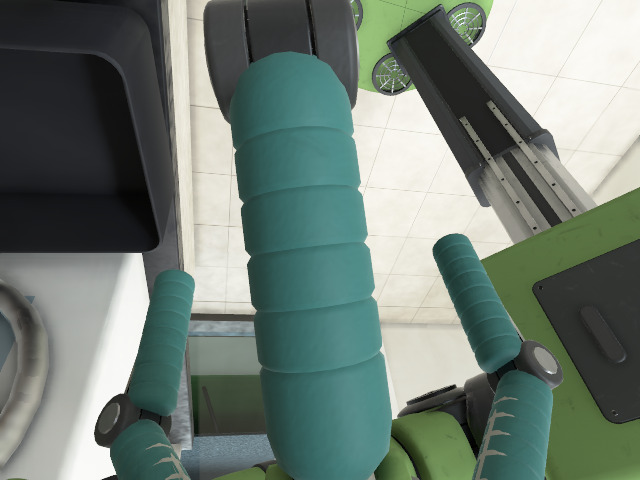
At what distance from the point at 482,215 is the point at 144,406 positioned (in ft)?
7.154

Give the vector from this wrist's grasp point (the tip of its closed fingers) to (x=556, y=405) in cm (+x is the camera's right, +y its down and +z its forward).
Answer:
(19.5, 14.6, 20.5)

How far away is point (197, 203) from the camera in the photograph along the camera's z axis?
1.869 metres

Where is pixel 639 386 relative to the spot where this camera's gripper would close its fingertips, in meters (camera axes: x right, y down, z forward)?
(0.243, 0.122, 0.181)

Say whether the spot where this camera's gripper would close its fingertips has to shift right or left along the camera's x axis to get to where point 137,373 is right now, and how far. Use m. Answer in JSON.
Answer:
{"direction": "left", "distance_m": 0.048}

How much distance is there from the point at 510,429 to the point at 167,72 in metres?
0.628

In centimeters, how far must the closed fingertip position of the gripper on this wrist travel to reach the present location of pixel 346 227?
9.1

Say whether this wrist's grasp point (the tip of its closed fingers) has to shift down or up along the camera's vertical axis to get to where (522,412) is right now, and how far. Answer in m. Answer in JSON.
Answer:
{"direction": "down", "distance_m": 0.054}

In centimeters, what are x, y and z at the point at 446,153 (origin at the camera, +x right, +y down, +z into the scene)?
(54.7, -37.4, 181.3)

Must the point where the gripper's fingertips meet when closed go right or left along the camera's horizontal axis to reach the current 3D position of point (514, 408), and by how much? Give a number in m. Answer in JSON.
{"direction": "right", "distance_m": 0.052}

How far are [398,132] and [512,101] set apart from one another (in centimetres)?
90.7

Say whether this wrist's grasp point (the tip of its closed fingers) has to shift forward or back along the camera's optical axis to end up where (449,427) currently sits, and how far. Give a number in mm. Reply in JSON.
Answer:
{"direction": "forward", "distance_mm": 237}

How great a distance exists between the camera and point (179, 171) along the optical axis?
4.502 ft

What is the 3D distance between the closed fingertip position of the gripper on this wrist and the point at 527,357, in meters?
0.078

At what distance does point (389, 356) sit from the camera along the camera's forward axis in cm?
255.8

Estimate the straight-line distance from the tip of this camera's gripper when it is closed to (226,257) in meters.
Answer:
2.064

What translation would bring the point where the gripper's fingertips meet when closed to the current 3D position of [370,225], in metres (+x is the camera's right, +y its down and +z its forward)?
(0.255, -0.059, 1.947)

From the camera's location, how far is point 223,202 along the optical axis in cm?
188.0

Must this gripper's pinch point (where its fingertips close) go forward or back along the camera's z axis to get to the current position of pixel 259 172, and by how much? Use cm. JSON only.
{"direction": "back", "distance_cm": 9.0}

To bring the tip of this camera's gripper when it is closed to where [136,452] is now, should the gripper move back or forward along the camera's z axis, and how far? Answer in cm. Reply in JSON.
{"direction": "back", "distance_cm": 2.8}
